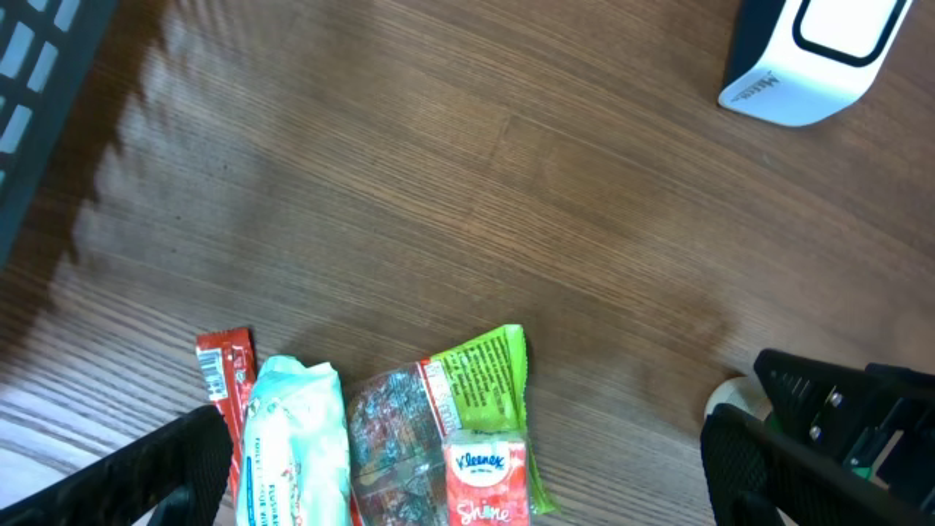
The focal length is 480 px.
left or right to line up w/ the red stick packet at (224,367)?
Left
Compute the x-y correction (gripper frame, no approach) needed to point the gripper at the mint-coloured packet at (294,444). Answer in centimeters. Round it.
Left by 10 centimeters, down by 14 centimeters
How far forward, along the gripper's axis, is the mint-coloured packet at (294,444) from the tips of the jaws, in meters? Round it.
0.13 meters
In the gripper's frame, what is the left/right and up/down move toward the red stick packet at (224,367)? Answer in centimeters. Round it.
Left by 16 centimeters, down by 12 centimeters
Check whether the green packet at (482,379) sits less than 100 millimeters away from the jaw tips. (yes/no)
No
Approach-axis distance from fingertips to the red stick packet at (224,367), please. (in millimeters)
176 millimeters
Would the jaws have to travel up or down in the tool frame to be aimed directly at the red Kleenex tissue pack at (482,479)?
Down
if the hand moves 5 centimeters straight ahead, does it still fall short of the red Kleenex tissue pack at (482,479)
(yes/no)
Yes
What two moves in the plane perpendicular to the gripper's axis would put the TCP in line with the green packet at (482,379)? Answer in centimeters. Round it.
Right by 1 centimeter, down by 14 centimeters
